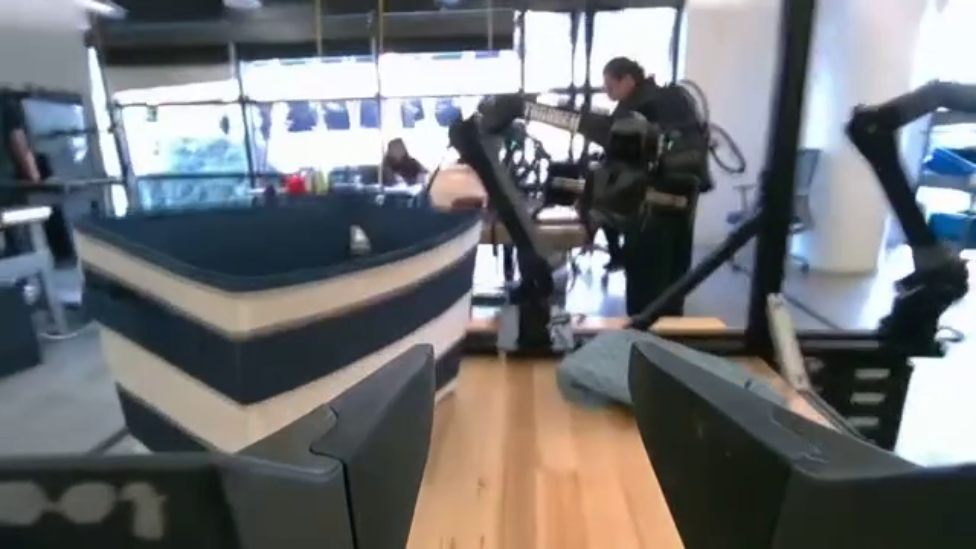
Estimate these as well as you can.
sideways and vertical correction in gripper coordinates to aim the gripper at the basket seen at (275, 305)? 17.4 cm to the left; 9.0 cm down
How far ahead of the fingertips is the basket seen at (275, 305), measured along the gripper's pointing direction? around 24.5 cm
